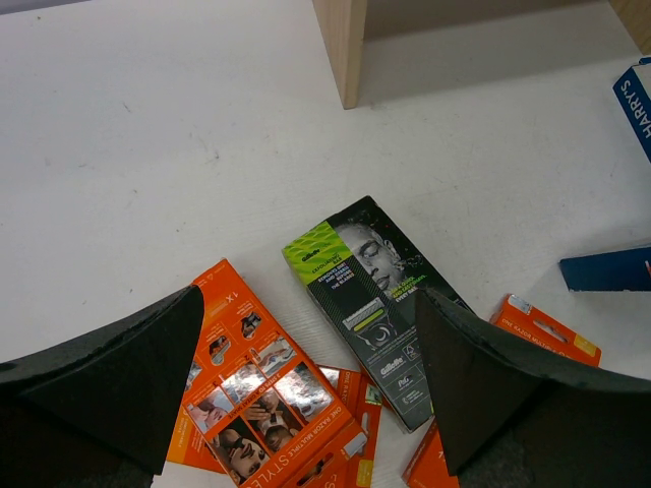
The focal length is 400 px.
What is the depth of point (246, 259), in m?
0.407
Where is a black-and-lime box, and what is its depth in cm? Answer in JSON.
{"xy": [360, 268], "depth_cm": 33.9}
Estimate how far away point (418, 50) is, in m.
0.500
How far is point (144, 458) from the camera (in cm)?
10.1
